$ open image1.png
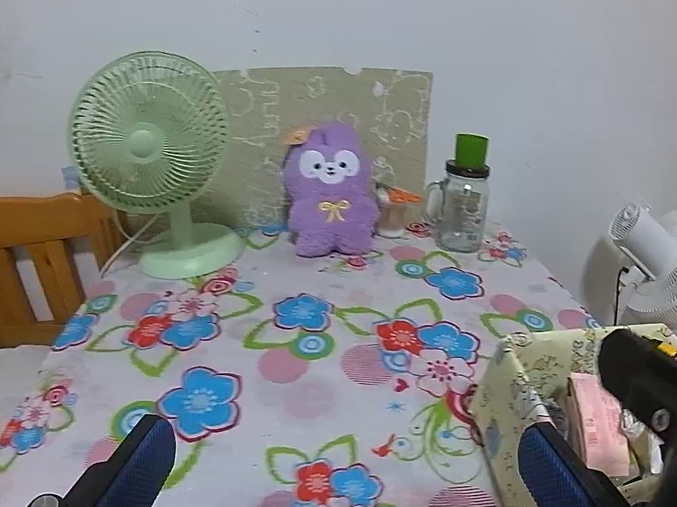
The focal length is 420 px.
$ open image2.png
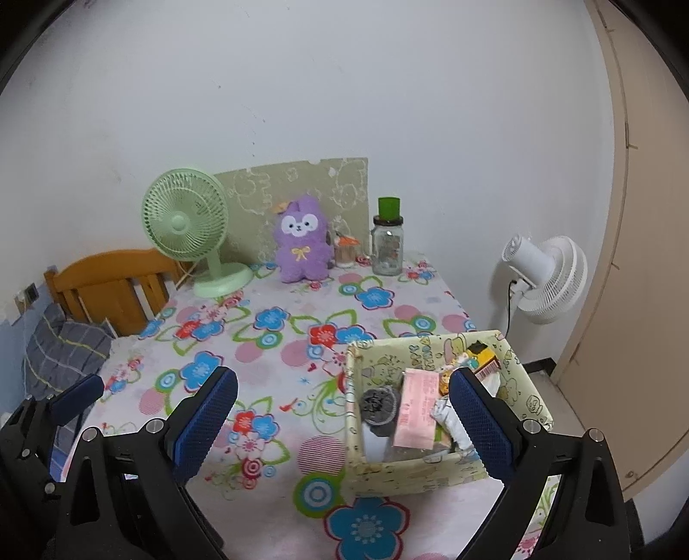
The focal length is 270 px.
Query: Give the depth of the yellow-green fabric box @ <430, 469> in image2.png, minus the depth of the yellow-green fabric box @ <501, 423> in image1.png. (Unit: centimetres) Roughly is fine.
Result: -12
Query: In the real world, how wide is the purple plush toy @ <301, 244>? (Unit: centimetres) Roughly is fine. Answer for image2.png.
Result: 13
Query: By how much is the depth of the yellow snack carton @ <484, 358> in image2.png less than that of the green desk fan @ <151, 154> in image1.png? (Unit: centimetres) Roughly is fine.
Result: 18
